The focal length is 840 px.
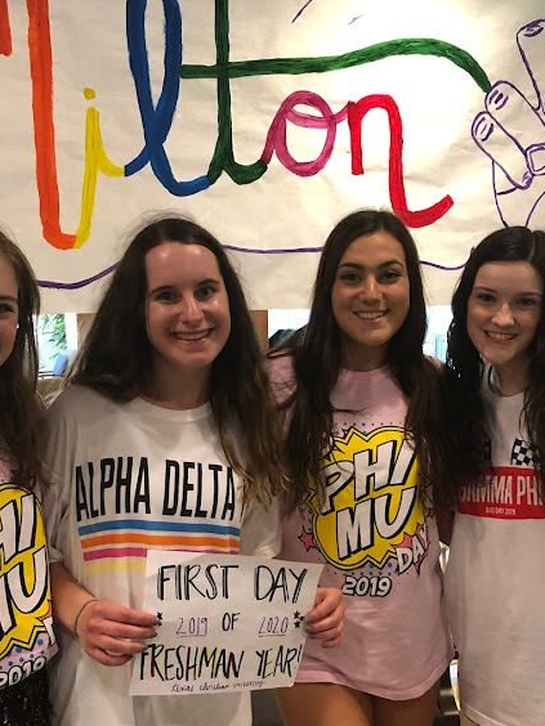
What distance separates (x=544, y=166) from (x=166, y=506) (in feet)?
4.35

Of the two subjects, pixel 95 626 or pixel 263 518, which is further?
pixel 263 518

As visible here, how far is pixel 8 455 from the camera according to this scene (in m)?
1.17

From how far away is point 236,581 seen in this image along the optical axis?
118 cm

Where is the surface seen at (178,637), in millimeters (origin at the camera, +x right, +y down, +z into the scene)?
(-131, 384, 1146)

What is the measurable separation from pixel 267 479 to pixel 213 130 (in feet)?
2.71

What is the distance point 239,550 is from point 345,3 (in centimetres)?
121

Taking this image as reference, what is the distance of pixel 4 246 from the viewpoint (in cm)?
117

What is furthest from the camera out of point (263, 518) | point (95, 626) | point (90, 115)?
point (90, 115)

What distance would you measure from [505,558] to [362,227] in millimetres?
618

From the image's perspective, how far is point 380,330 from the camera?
143 cm

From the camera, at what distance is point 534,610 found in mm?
1397

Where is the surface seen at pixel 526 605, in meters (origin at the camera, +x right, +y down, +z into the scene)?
(0.43, 0.41, 1.40)

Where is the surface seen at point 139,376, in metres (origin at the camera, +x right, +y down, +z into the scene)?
(-0.20, 0.02, 1.28)

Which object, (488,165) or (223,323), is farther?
(488,165)

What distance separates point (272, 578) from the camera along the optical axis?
1.20 meters

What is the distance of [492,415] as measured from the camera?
149 centimetres

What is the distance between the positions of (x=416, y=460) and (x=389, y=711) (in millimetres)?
443

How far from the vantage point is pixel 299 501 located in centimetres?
141

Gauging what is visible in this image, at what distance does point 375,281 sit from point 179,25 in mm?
711

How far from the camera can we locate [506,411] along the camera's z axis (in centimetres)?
147

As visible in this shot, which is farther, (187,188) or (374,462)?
(187,188)

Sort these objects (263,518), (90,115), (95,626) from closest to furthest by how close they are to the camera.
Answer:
(95,626) → (263,518) → (90,115)
